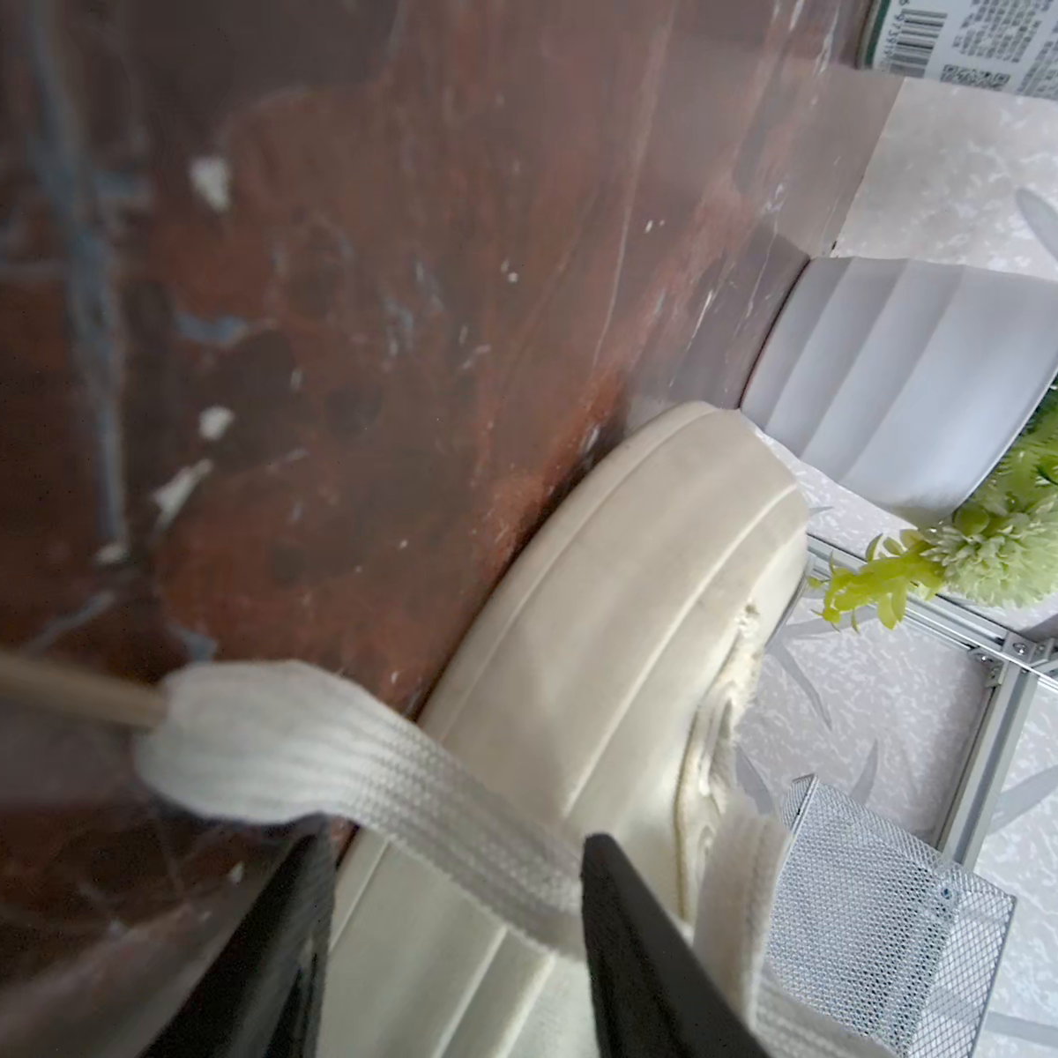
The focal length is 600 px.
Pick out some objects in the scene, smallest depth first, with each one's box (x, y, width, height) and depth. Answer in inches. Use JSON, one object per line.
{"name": "white shoe", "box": [320, 404, 488, 654], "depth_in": 4.5}
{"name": "silver mesh basket", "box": [768, 777, 248, 281], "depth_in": 23.9}

